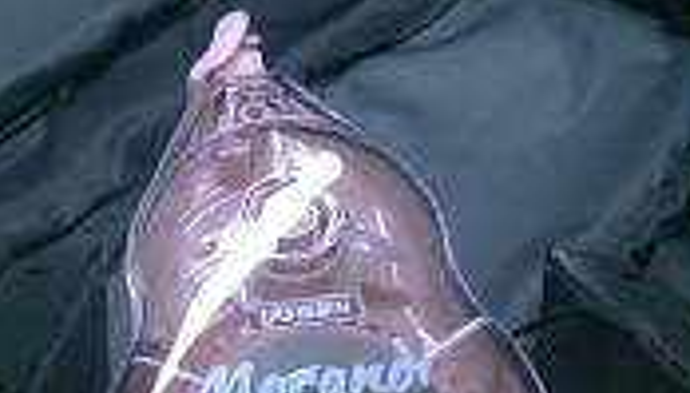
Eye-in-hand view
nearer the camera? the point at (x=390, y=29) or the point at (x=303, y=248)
point at (x=303, y=248)
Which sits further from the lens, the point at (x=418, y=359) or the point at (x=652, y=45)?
point at (x=652, y=45)
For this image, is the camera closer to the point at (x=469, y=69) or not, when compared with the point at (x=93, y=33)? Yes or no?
No
